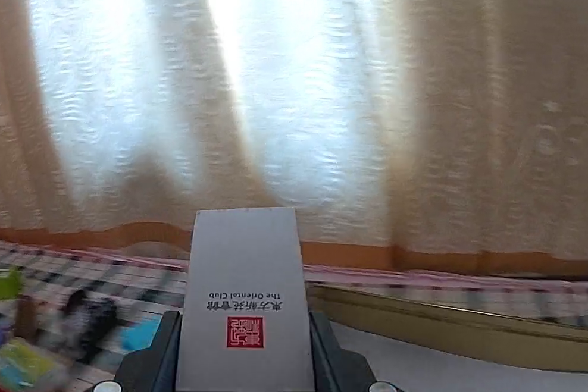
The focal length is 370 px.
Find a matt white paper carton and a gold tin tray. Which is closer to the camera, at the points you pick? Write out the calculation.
Matt white paper carton: at (245, 360), depth ≈ 10.1 cm
Gold tin tray: at (513, 341), depth ≈ 20.7 cm
Comparison: 10.1 < 20.7
Closer: matt white paper carton
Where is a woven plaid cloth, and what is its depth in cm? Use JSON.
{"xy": [153, 288], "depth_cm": 40.8}
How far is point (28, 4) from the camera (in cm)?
36.3
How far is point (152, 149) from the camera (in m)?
0.453
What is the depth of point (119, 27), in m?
0.373
